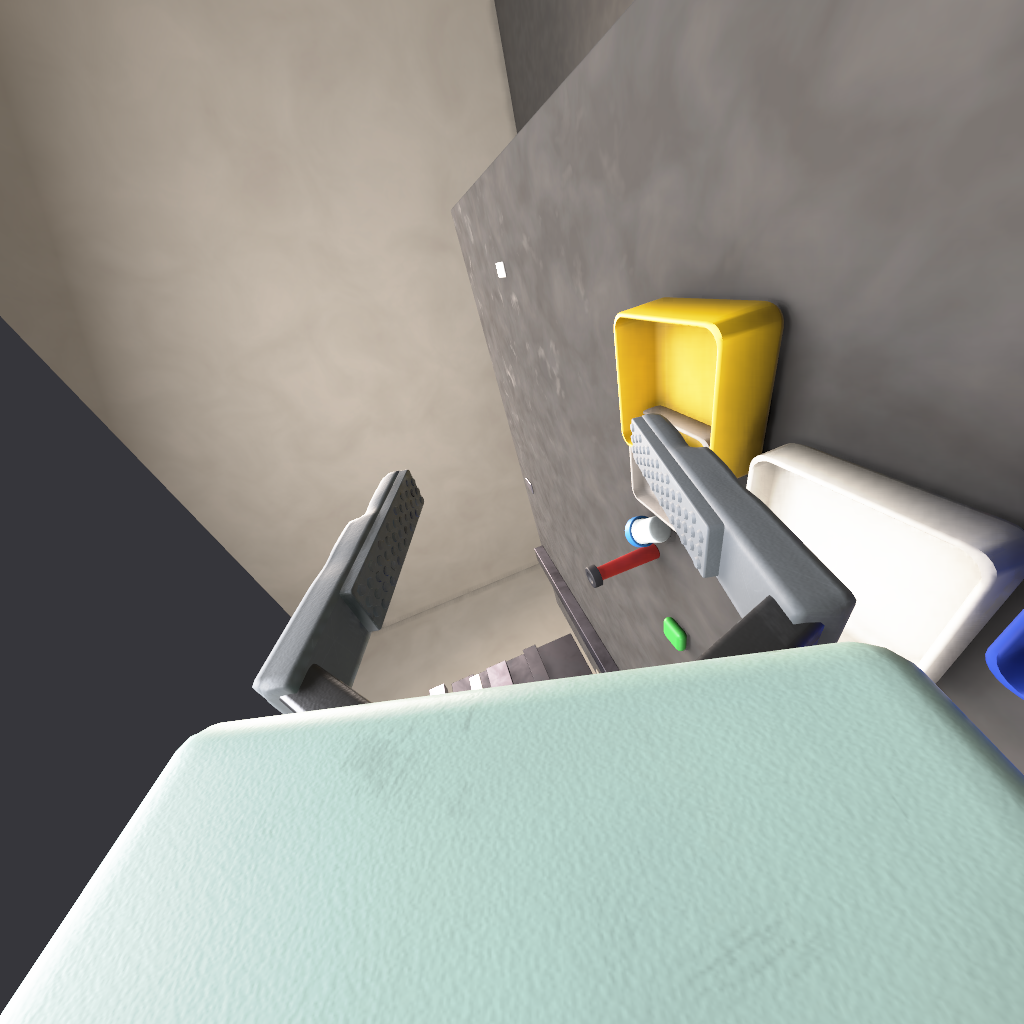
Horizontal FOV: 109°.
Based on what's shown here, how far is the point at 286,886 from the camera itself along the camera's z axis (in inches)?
1.25

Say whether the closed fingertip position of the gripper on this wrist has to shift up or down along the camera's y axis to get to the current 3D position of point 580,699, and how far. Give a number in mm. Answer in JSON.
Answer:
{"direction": "down", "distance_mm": 38}

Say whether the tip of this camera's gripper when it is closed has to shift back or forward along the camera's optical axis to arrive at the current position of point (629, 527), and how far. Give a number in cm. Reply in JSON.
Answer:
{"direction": "forward", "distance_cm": 21.1}

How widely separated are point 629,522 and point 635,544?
2.2 centimetres

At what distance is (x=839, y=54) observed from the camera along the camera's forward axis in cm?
11.5

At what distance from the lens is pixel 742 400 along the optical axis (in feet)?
0.567

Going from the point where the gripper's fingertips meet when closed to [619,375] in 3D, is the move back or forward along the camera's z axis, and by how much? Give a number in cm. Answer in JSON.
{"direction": "forward", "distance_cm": 10.9}

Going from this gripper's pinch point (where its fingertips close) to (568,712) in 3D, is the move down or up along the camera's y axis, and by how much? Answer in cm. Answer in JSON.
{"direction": "down", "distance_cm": 3.9}

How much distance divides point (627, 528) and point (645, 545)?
0.023 metres

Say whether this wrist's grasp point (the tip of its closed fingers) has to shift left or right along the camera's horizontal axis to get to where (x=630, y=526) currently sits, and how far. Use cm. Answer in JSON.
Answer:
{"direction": "right", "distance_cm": 11.0}

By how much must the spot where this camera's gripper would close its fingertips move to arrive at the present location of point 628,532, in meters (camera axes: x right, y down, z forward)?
(0.108, 0.038, 0.212)

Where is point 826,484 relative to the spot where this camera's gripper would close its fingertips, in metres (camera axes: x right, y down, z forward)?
(0.125, 0.007, 0.014)

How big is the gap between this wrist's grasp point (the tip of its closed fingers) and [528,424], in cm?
57.8

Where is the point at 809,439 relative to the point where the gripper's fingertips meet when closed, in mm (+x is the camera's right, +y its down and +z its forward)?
(139, -16, 39)

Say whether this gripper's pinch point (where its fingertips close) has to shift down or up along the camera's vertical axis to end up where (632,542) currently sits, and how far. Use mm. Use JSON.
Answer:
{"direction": "down", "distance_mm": 47}

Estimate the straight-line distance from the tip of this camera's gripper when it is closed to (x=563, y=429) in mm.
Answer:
393

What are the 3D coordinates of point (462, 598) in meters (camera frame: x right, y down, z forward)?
(-0.475, 0.830, 3.467)

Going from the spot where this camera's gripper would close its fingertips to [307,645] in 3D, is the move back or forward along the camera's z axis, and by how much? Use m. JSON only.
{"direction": "back", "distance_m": 0.059}

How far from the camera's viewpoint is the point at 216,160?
1.674 meters
